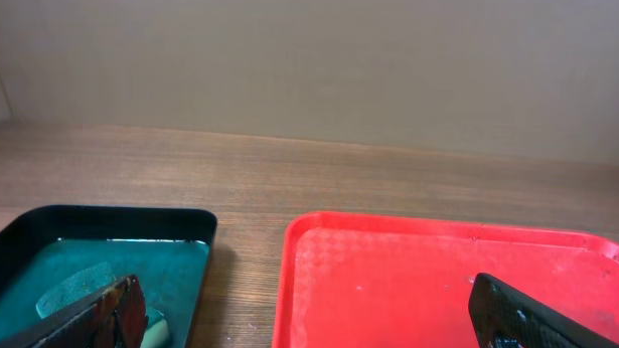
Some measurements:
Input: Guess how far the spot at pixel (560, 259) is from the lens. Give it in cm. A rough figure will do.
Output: 37 centimetres
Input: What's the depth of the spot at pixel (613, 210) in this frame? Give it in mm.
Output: 491 millimetres
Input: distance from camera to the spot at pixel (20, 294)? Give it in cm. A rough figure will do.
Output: 28 centimetres
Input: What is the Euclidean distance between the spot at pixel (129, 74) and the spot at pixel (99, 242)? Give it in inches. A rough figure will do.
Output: 14 inches
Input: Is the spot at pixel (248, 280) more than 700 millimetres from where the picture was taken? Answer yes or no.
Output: No
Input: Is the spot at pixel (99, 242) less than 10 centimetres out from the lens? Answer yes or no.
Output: No
